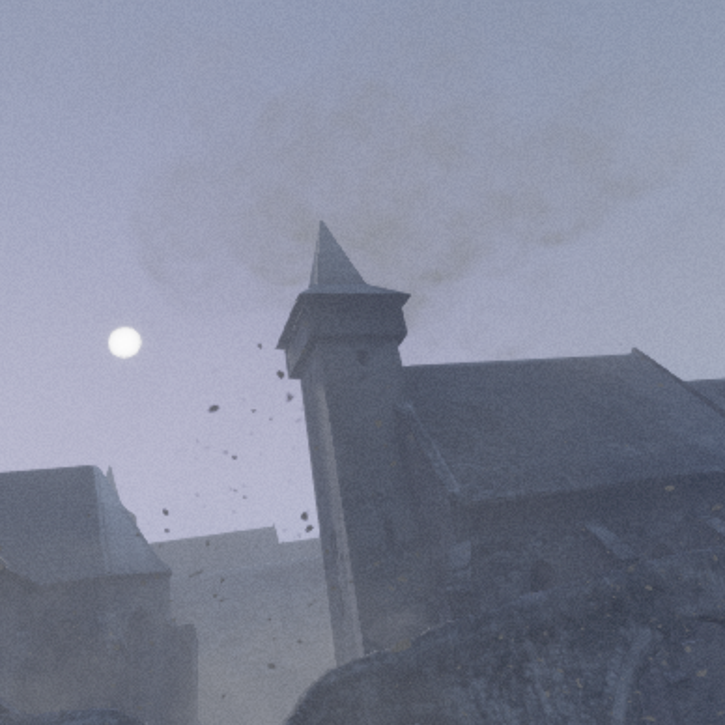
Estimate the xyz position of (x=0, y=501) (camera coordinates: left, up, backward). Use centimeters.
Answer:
(1389, -528, -2364)

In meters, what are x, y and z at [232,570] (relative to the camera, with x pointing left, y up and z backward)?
(8.86, -14.12, -42.54)

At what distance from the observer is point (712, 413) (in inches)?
944

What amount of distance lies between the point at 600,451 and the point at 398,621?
8710mm

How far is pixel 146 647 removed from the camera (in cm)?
2263

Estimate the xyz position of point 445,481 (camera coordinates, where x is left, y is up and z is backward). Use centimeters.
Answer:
(-245, -343, -1797)

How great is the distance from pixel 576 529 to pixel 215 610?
27792 millimetres

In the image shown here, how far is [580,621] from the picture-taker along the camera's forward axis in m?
13.0

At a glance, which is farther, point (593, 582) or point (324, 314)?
point (324, 314)

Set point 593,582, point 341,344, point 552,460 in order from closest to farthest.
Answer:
point 593,582
point 552,460
point 341,344

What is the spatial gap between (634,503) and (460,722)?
10.5 meters

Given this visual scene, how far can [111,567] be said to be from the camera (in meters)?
22.2

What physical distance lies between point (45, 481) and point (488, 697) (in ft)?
65.5

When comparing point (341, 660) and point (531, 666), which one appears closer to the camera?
point (531, 666)

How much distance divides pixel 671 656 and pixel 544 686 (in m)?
6.10

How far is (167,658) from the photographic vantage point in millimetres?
22801

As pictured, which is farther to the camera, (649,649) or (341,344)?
(341,344)

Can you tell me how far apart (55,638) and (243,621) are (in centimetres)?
1868

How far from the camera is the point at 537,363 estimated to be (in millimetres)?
25759

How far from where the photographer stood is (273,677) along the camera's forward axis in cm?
3507

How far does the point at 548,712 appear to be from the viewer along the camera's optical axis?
1226 centimetres

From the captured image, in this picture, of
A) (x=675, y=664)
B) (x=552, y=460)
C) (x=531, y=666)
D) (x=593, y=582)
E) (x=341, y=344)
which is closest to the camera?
(x=531, y=666)

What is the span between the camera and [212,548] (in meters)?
54.0
